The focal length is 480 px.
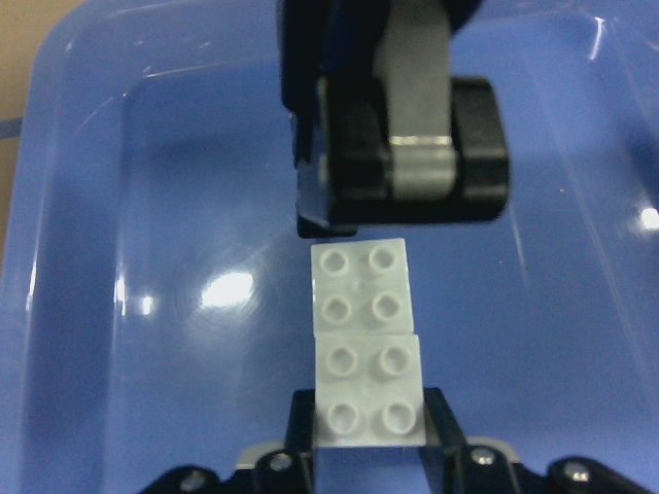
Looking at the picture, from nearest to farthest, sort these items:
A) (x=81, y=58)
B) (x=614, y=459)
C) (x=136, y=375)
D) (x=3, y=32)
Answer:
1. (x=614, y=459)
2. (x=136, y=375)
3. (x=81, y=58)
4. (x=3, y=32)

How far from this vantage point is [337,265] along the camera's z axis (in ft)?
0.510

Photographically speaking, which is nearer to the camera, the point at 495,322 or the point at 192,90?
the point at 495,322

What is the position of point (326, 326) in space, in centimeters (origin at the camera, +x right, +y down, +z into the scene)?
(-0.1, 2.5, 14.9)

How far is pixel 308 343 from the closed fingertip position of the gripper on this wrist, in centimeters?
3.3

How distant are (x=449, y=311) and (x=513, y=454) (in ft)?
0.208

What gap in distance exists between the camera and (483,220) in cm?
6.8

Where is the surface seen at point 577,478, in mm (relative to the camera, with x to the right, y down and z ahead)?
(52, 49, 101)

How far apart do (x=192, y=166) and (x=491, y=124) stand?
0.158 meters

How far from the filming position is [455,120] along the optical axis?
6.7 centimetres

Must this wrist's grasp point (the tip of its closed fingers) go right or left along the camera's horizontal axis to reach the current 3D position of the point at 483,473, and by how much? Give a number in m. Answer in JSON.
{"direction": "right", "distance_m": 0.021}

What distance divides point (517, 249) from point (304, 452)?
0.109 m

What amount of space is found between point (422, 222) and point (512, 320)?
0.379 ft

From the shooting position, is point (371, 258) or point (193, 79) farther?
point (193, 79)

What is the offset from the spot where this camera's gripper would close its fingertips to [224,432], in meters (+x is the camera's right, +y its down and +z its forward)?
(-0.048, 0.006, 0.003)

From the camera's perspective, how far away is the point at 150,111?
0.700 ft

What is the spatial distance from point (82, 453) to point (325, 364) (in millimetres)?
89

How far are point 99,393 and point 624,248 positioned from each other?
19.5cm

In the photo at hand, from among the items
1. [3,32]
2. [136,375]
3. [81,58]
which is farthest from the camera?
[3,32]

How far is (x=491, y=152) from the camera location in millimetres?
64

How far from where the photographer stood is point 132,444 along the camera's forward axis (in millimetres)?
164

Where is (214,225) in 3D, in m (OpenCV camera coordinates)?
(-0.047, -0.008, 0.191)

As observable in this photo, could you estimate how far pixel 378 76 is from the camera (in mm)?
67

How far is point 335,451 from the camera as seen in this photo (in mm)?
152

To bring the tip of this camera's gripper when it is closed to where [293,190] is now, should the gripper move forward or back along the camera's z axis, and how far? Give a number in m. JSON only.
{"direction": "forward", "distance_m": 0.033}

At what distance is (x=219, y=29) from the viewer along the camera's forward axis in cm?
20.7

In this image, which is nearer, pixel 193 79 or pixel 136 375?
pixel 136 375
